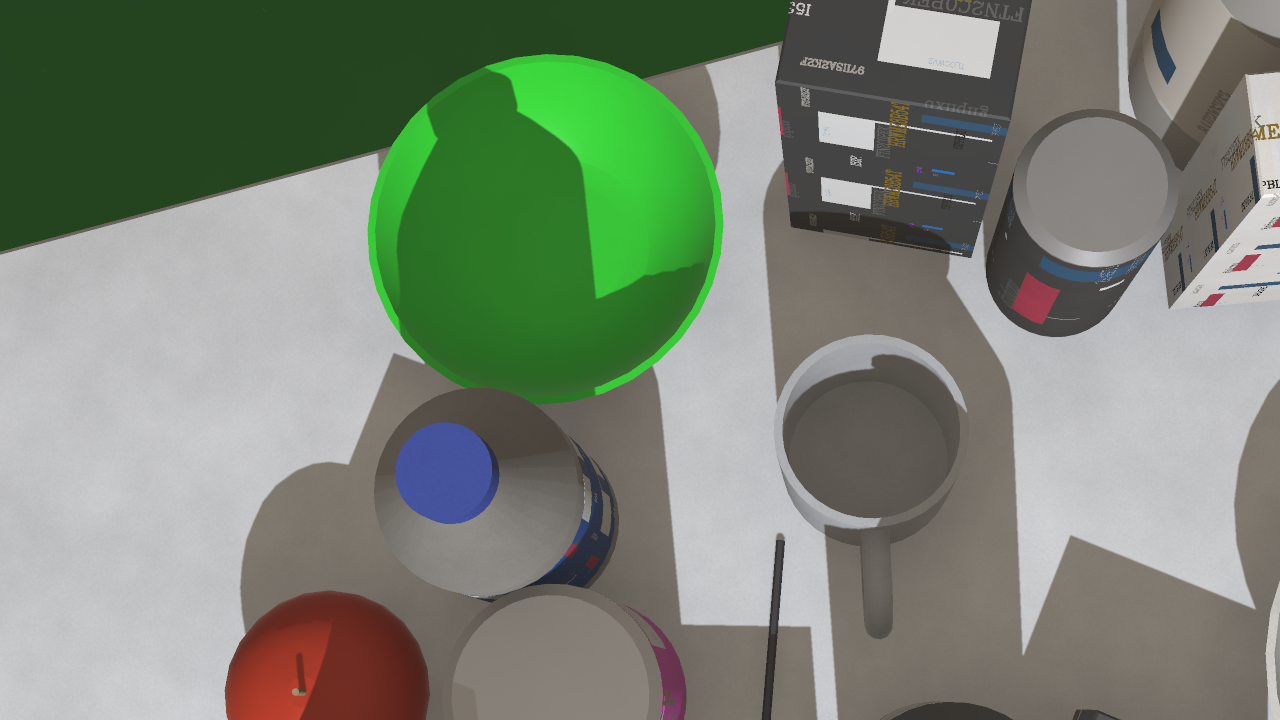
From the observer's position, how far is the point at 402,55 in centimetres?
167.7

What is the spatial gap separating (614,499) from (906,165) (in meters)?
0.19

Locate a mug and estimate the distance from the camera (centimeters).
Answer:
(871, 450), 76.3 centimeters

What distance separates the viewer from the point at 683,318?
0.74m

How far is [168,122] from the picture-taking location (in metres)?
1.69

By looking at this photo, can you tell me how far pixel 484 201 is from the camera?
79.5 cm

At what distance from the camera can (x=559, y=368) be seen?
76.9 cm

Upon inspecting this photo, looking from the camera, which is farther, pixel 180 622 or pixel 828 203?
pixel 180 622

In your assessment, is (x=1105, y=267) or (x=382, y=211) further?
(x=382, y=211)

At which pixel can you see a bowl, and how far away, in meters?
(545, 228), 0.792 meters

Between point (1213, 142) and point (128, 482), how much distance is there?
1.430ft

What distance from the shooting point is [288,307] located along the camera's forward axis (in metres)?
0.80

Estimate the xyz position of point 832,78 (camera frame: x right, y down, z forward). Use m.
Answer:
(0.058, -0.085, 0.599)

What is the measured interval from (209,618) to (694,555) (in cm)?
19.3

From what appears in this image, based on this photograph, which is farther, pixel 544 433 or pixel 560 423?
pixel 560 423

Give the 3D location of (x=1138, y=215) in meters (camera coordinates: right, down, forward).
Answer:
(0.160, -0.046, 0.638)

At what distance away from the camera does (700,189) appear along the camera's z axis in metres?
0.76

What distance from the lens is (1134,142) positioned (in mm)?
642

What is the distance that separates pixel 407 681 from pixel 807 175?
0.763ft
